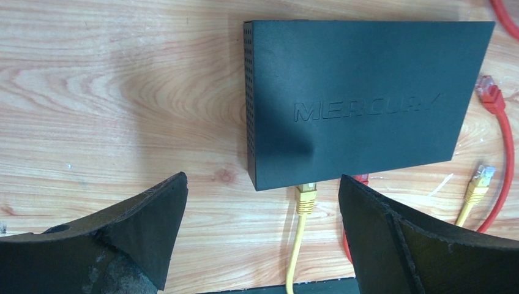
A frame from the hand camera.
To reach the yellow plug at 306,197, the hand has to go right.
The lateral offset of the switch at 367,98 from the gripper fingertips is 7 centimeters right.
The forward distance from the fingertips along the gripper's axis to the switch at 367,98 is 5 centimeters.
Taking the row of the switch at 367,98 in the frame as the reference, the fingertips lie below it.
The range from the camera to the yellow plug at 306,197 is 19 centimeters.
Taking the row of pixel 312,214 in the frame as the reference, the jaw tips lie above it.
